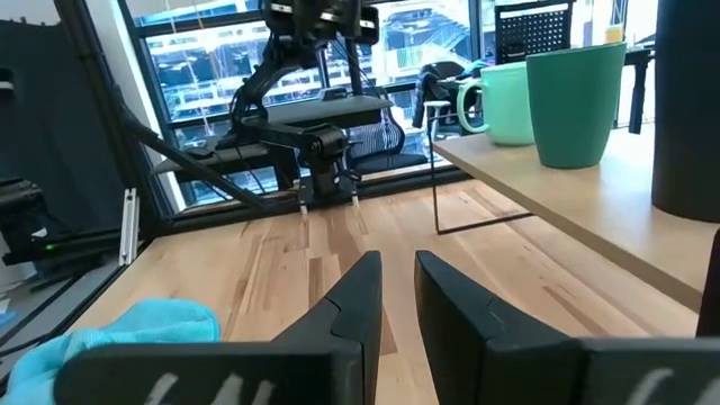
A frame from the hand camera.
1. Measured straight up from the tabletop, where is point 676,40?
roughly 25.4 centimetres
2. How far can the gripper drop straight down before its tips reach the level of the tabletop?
roughly 20.9 centimetres
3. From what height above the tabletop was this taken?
roughly 26.7 centimetres
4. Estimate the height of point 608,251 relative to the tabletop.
roughly 14.6 centimetres
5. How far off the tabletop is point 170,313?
roughly 1.9 centimetres
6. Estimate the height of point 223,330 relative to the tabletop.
roughly 0.0 centimetres
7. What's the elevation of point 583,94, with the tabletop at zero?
roughly 21.7 centimetres
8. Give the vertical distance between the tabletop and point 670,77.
roughly 23.5 centimetres
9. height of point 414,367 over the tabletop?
roughly 0.0 centimetres
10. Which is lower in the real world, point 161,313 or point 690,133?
point 161,313
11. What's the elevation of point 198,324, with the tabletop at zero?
roughly 1.6 centimetres
